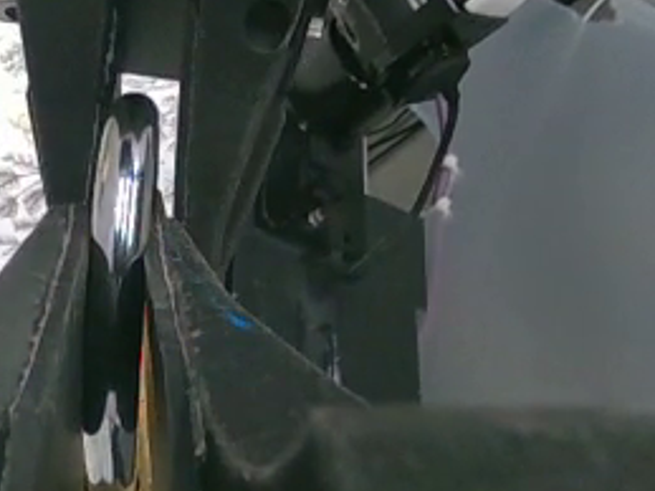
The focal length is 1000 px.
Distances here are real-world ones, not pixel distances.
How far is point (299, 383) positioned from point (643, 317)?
669 mm

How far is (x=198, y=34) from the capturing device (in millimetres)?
167

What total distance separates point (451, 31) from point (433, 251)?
0.16 metres

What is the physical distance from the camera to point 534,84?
0.78m

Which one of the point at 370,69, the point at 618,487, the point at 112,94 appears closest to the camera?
the point at 618,487

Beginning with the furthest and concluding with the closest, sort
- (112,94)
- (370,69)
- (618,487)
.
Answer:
(370,69)
(112,94)
(618,487)

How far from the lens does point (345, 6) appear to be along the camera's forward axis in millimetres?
531

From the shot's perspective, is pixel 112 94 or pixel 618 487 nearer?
pixel 618 487

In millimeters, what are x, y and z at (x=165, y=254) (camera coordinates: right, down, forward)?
(-20, 1, 123)

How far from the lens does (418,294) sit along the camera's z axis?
0.61 metres

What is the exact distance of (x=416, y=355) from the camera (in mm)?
582

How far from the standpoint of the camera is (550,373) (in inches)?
25.26

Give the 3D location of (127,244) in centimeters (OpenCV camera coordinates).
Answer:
(-2.6, 0.0, 12.9)

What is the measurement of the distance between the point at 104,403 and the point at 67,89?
2.41 inches

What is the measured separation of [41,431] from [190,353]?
0.02m

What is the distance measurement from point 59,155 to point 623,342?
1.887 feet

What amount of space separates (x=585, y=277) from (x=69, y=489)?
0.62 m

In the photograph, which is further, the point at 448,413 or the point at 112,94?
the point at 112,94

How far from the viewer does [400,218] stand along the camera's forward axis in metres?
0.62

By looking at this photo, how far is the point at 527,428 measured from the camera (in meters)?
0.04

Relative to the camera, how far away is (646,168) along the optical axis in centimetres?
81.2

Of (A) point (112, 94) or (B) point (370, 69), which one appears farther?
(B) point (370, 69)

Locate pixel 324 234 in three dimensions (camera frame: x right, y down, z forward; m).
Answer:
(-0.003, -0.007, 0.574)
